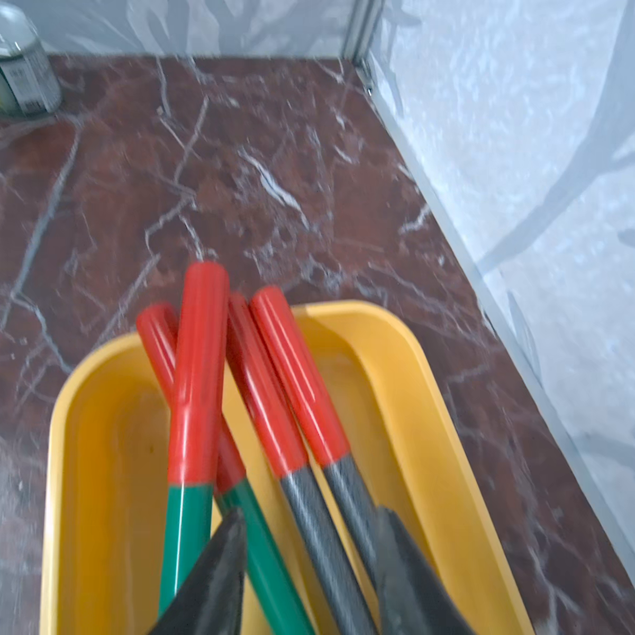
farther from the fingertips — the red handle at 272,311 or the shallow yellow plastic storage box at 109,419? the shallow yellow plastic storage box
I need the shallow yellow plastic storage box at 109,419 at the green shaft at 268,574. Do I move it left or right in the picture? right
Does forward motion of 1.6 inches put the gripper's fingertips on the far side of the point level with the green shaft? nope
